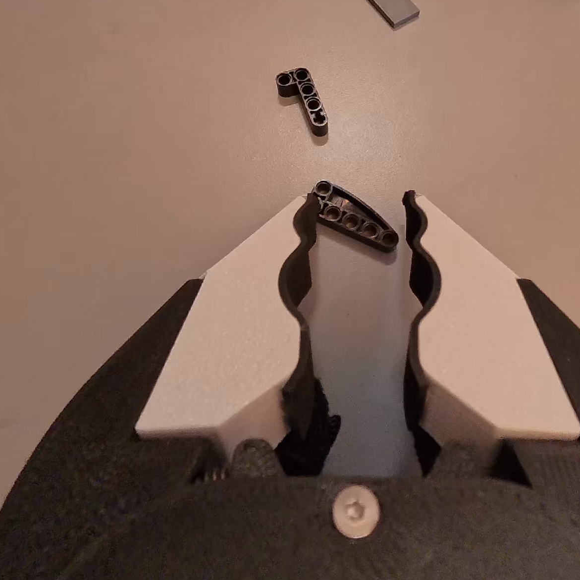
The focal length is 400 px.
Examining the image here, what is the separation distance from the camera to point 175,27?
186 millimetres

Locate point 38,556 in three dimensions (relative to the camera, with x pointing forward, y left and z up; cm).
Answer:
(6.0, 2.9, -3.1)

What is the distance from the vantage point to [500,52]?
16.3cm

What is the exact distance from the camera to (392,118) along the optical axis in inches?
6.45

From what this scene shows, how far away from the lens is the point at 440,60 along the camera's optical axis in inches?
6.53

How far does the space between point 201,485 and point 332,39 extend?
18.8cm

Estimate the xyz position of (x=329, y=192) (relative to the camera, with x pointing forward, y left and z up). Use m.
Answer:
(0.157, -0.018, 0.040)

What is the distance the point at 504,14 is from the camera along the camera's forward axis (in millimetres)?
166

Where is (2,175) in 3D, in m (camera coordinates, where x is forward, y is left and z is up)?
(0.181, 0.112, 0.049)

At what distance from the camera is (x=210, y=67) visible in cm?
18.0

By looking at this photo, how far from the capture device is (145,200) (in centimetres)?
17.2

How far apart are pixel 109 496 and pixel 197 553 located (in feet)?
0.058

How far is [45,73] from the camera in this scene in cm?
18.8

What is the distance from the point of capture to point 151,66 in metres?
0.183
